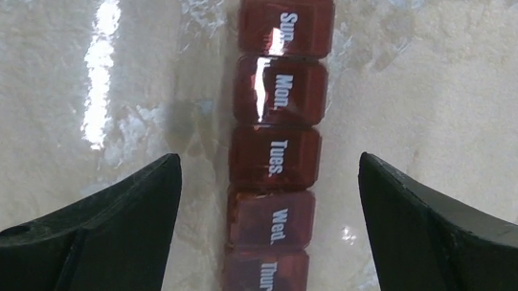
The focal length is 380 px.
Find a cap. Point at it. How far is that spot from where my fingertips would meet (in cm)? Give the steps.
Where the fingertips would meet: pixel (269, 162), depth: about 14.9 cm
Cap: pixel (282, 20), depth: about 15.4 cm
Forward = object depth - fingertip depth = 15.4 - 14.9 = 0.5 cm
Right of the fingertips: about 0.6 cm
Down from the fingertips: about -5.7 cm
Total distance = sqrt(forward^2 + right^2 + down^2) = sqrt(0.5^2 + 0.6^2 + (-5.7)^2) = 5.8 cm
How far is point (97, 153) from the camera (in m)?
0.172
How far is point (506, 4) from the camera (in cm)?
19.5
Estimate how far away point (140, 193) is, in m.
0.102
